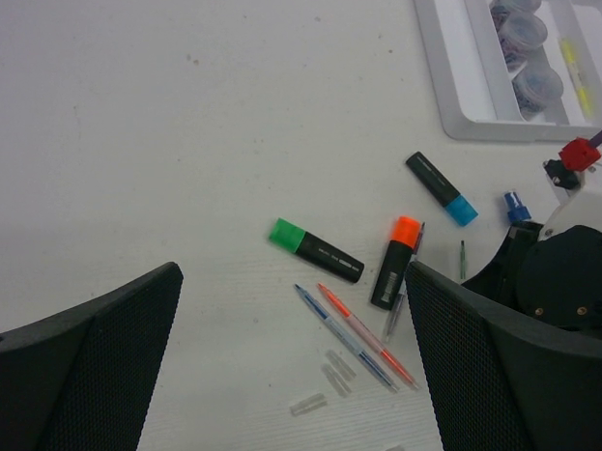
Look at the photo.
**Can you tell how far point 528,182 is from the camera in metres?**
0.485

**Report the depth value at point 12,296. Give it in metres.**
0.340

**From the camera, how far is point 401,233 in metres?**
0.412

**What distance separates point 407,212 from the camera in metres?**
0.438

